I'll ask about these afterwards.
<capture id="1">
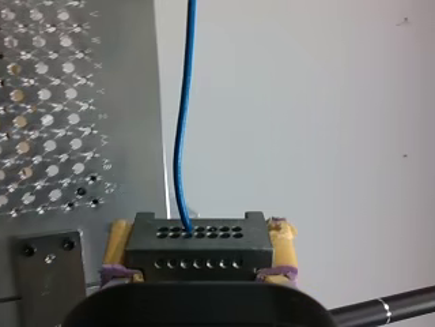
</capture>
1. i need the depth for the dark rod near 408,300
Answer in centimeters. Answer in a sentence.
The depth of the dark rod near 408,300 is 50.1cm.
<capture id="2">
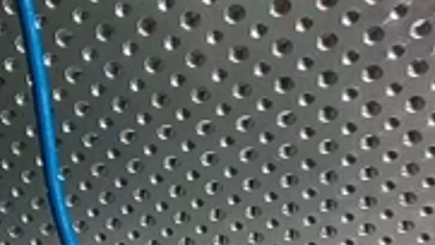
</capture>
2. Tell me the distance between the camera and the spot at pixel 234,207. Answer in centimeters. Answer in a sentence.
Relative to the camera, the spot at pixel 234,207 sits at a depth of 40.6cm.
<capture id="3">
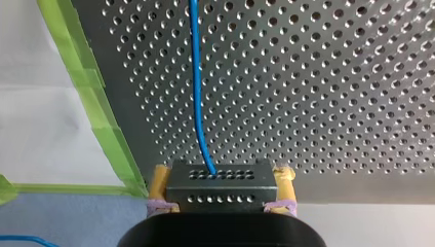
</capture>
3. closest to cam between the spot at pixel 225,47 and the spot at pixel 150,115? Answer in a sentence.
Between the spot at pixel 150,115 and the spot at pixel 225,47, the nearer to the camera turns out to be the spot at pixel 225,47.
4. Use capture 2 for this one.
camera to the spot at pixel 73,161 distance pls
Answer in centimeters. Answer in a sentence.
The camera's distance to the spot at pixel 73,161 comes out to 38.5cm.
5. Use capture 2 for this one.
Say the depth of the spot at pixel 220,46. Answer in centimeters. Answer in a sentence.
Along the camera's viewing axis, the spot at pixel 220,46 is 34.9cm out.
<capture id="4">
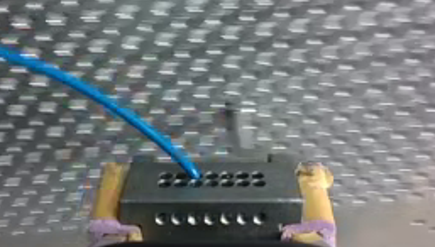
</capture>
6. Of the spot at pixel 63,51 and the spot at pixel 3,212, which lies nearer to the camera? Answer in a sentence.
Between the spot at pixel 63,51 and the spot at pixel 3,212, the one that comes first in depth is the spot at pixel 63,51.
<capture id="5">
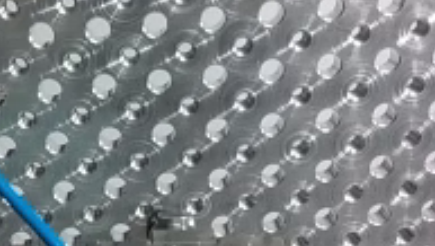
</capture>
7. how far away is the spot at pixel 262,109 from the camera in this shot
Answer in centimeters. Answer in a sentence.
By my estimate, the spot at pixel 262,109 is 25.3cm from the camera.
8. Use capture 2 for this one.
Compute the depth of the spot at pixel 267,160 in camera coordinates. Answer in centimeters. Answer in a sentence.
The spot at pixel 267,160 is at a depth of 38.7cm.
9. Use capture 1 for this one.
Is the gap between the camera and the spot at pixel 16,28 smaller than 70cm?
Yes.
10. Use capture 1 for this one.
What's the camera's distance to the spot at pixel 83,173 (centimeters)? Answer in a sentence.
Relative to the camera, the spot at pixel 83,173 sits at a depth of 33.3cm.
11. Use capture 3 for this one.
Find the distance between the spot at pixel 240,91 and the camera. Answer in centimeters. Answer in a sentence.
In camera coordinates, the spot at pixel 240,91 has a depth of 35.6cm.
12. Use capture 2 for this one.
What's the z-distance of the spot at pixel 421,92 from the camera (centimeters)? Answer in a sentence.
The z-distance from the camera to the spot at pixel 421,92 is 36.8cm.
